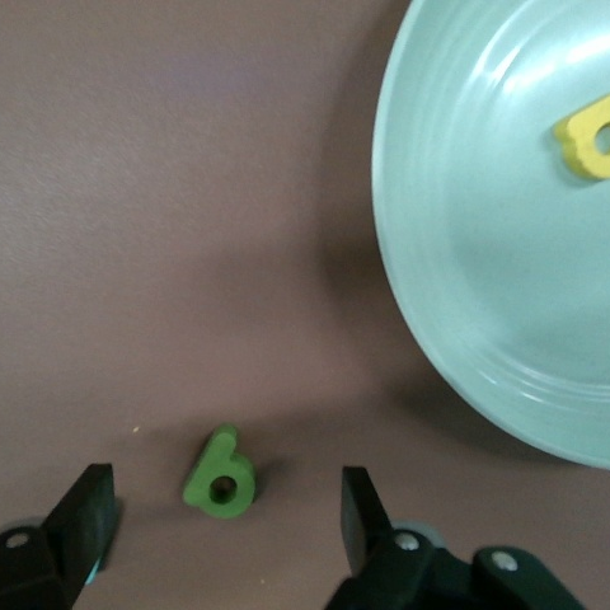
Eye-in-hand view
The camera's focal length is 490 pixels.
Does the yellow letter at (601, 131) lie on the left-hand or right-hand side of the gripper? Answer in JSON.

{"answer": "right"}

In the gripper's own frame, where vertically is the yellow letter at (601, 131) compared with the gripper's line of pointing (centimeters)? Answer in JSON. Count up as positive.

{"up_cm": 11.7}

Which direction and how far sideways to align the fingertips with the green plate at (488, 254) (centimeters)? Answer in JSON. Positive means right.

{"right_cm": 8.8}

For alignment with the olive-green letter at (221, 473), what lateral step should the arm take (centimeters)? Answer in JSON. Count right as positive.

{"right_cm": -0.4}

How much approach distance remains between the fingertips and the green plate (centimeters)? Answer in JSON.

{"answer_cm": 1.3}

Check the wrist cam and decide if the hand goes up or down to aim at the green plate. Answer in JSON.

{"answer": "up"}

